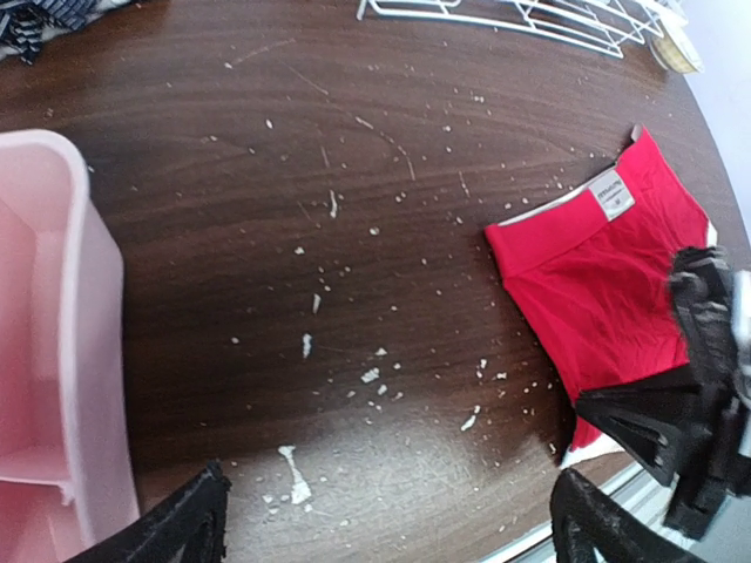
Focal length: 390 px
[request] Should a rope on the small grey label located at <611, 192> be pulled rightwards to centre it in the frame?
[1] yes [2] no
[reply] [2] no
[request] Which half of the photo could you skip when looking for the underwear located at <584, 260>, left or right?
[1] left [2] right
[reply] [1] left
[request] As a diptych made by cutting this image in two, which panel shows the small grey label located at <611, 192>, left or right?
[1] right [2] left
[reply] [1] right
